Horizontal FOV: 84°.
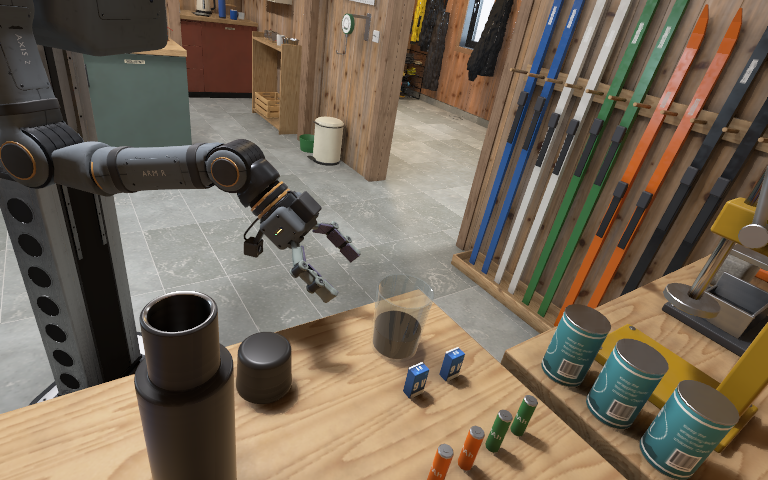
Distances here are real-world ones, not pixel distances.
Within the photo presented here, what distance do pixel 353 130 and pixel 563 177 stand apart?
204.1cm

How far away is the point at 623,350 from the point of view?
1.949 feet

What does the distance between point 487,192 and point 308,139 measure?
7.103 feet

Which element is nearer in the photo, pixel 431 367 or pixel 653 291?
pixel 431 367

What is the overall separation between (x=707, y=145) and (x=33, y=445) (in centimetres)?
203.6

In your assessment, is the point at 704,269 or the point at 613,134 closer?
the point at 704,269

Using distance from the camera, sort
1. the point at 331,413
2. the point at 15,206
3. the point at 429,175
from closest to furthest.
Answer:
the point at 331,413 < the point at 15,206 < the point at 429,175

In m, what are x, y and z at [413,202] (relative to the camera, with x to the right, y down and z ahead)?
(0.233, -0.297, 3.397)

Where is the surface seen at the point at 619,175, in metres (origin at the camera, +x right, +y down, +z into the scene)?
(1.063, -0.291, 1.938)

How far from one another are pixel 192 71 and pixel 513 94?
13.136 feet

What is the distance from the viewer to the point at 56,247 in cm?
96.2

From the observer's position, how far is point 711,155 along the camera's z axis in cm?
160.9

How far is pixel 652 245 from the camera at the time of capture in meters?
1.802

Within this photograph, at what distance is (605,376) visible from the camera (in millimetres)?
611

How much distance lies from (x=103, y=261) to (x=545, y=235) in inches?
78.58

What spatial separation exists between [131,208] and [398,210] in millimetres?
1767

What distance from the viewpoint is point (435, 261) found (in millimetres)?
2665

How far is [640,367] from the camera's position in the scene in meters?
0.568

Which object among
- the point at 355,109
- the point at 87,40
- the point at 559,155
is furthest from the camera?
the point at 355,109

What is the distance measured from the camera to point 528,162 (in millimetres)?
2320

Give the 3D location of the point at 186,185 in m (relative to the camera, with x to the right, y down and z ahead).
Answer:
(-0.286, -0.079, 0.621)

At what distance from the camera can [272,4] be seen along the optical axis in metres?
4.623

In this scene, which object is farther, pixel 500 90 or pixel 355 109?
pixel 355 109
